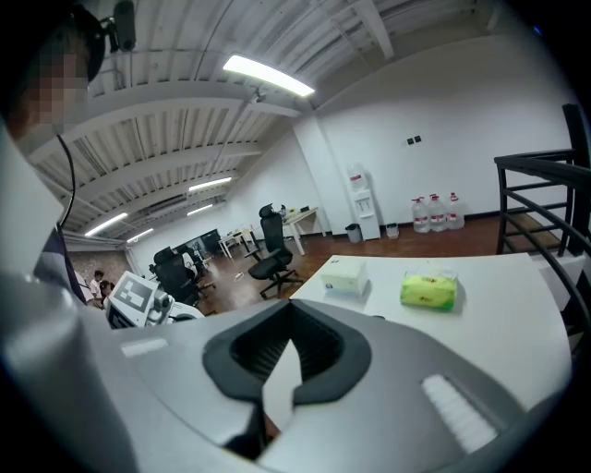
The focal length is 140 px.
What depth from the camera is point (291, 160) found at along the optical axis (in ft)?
10.149

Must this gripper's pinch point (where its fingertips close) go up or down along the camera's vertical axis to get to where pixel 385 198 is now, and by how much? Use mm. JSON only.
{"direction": "up", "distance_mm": 632}

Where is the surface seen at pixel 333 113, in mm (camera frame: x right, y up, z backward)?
(736, 2122, -1997)

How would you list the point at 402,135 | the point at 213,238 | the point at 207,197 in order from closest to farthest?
the point at 402,135, the point at 207,197, the point at 213,238

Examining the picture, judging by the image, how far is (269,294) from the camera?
76.17 inches

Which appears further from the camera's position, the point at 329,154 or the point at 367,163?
the point at 329,154

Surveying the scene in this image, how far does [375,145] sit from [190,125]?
3.219 metres

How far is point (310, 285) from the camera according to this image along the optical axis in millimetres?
541

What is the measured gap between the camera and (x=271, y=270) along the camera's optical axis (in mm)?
1644

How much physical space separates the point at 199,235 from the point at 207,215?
90.5 cm

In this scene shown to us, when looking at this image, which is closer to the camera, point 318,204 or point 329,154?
point 329,154

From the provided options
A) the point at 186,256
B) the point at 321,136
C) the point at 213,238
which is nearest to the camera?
the point at 321,136

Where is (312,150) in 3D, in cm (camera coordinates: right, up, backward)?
(38.5, 157.6, -245.5)

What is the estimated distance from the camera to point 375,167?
6.595 feet

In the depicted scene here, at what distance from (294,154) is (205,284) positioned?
4006 mm

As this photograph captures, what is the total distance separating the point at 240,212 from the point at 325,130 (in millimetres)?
4503

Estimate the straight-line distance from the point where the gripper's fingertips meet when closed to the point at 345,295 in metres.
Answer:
0.393

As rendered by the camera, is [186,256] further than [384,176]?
Yes

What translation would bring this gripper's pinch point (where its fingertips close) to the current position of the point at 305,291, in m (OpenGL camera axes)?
(0.056, -0.181, -0.414)

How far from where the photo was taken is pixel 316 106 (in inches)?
82.67

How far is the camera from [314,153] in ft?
8.085

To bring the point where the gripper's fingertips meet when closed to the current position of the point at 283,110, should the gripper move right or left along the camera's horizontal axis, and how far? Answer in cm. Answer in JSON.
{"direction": "left", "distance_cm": 14.3}

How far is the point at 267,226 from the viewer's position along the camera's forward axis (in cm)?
201.3

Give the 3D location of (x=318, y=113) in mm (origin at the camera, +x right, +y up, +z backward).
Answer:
(483, 2249, -2154)

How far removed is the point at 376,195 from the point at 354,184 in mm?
494

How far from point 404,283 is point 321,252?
2373 mm

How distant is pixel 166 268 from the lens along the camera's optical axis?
1.551 m
